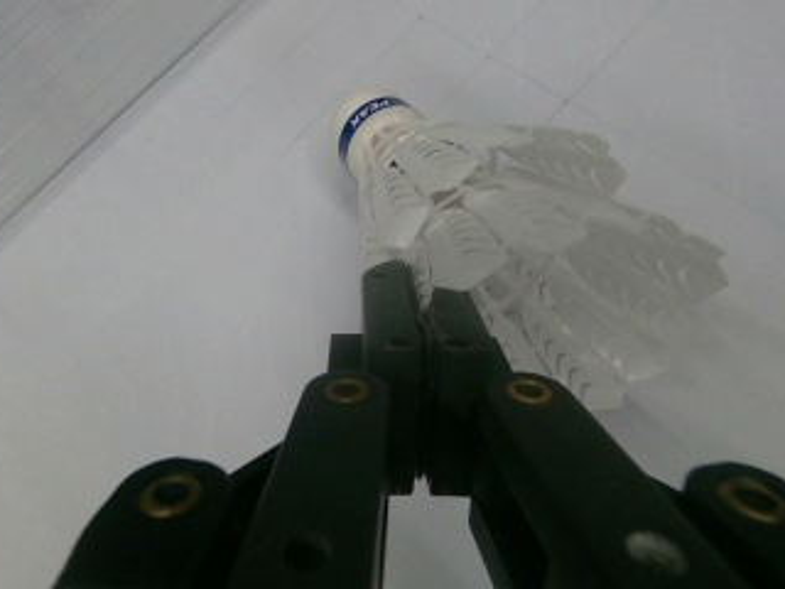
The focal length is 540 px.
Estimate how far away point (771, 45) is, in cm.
15.4
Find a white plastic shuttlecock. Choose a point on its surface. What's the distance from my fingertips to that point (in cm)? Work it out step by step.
Where the fingertips would meet: at (406, 325), depth ≈ 11.2 cm
White plastic shuttlecock: at (587, 276), depth ≈ 11.4 cm
Ahead = object depth − fingertip depth = 11.4 − 11.2 = 0.2 cm
Right of the fingertips ≈ 3.9 cm
Down from the fingertips ≈ -1.0 cm
Distance = √(ahead² + right² + down²) = √(0.2² + 3.9² + (-1.0)²) = 4.0 cm
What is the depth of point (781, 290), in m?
0.133
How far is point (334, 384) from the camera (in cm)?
7.5
